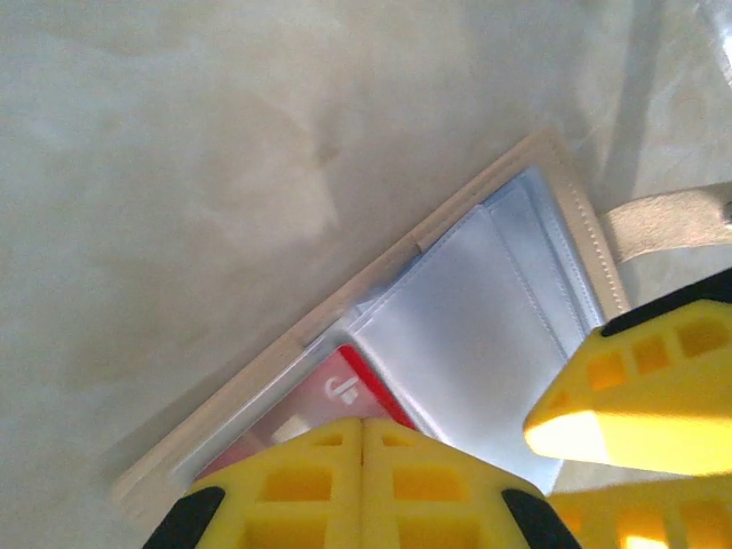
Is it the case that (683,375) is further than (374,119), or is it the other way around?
(374,119)

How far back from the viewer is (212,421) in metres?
0.119

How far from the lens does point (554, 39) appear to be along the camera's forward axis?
141 millimetres

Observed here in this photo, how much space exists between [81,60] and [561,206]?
0.463 ft

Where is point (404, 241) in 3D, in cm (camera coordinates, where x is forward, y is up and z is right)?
(13.2, 1.1, 1.3)

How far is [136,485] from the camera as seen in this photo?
11.4 cm

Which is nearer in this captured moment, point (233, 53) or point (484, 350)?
point (233, 53)

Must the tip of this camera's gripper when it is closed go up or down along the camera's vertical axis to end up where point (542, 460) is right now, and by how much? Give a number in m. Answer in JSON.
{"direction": "down", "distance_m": 0.030}

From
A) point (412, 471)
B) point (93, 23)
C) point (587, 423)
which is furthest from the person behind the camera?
point (587, 423)

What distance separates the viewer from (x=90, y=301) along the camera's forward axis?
0.339 ft

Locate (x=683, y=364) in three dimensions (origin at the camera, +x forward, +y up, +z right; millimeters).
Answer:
(104, -20, 76)

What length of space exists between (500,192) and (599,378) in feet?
0.195

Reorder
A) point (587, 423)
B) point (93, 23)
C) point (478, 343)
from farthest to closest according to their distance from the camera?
point (478, 343) → point (587, 423) → point (93, 23)

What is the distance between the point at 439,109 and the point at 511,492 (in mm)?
103

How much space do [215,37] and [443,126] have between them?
0.213 feet

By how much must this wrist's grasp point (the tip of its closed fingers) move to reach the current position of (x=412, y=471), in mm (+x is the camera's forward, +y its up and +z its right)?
(-21, 3, 8)

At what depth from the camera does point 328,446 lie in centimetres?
7.8

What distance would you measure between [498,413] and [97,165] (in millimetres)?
134

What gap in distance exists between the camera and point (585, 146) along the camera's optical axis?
0.153m

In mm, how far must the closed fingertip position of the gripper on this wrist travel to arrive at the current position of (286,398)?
37

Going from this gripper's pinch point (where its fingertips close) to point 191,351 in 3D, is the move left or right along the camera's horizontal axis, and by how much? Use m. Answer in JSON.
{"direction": "left", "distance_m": 0.043}

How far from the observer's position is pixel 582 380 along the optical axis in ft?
0.397

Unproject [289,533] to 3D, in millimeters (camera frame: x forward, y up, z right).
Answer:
(61, -35, -9)

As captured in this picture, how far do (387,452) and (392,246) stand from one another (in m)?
0.068

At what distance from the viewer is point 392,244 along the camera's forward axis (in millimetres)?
131

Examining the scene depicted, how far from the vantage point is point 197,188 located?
0.355 ft
